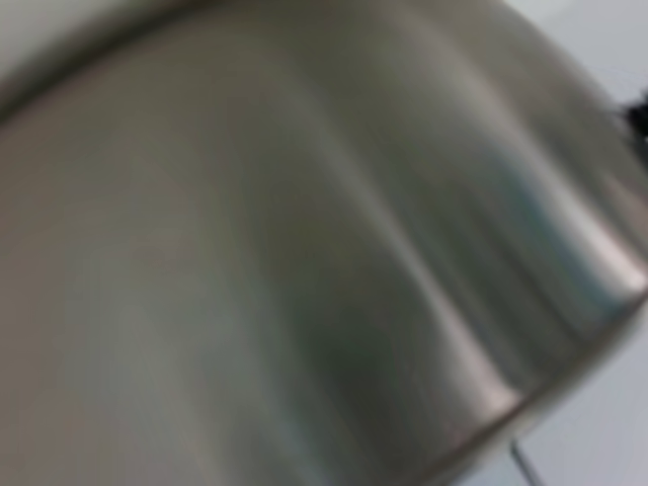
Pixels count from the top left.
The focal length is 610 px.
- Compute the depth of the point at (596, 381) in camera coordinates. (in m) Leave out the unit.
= 0.745
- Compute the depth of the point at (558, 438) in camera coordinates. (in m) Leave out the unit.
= 0.799
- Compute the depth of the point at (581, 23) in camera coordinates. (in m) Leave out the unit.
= 0.581
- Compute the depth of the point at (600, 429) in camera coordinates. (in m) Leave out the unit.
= 0.762
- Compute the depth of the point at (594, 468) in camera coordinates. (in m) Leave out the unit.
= 0.784
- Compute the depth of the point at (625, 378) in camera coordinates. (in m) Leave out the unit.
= 0.724
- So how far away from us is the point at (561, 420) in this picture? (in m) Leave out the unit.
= 0.787
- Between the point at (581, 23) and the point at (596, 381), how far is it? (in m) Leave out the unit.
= 0.415
